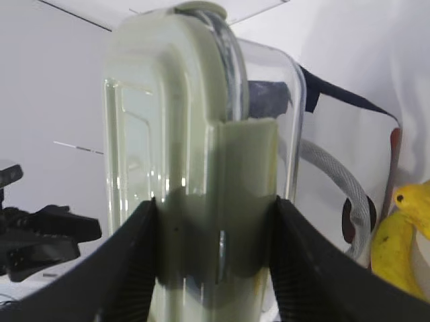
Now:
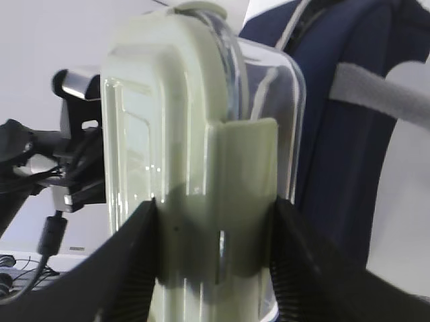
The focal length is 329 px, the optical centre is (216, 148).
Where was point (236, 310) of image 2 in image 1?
moved
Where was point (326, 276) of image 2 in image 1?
on the gripper
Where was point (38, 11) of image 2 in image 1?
[23, 50]
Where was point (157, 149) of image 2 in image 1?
moved
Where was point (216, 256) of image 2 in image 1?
moved
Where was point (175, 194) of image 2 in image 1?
moved
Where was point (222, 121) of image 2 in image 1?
moved
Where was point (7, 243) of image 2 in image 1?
out of view
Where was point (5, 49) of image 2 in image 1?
out of view
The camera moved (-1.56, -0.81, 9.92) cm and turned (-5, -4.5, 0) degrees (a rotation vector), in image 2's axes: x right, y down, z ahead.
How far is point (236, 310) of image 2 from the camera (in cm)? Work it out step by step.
Same point in image 1: it moved, so can't triangulate
Depth: about 10.2 cm
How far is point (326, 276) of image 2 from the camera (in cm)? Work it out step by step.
Same point in image 1: it moves with the camera, so can't triangulate
Depth: about 7.1 cm
